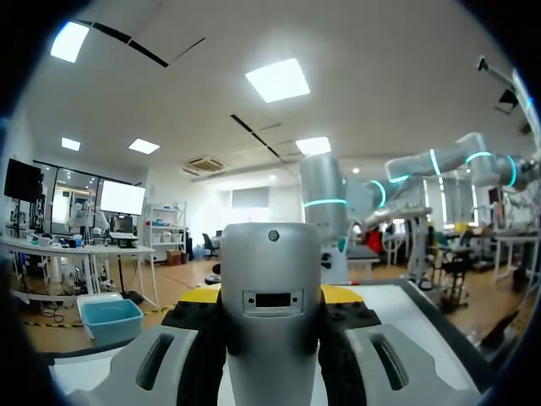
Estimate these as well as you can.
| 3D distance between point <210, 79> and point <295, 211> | 13.5 ft |
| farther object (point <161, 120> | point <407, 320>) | point <161, 120> |
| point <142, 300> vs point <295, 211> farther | point <295, 211> |
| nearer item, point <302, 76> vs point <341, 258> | point <341, 258> |
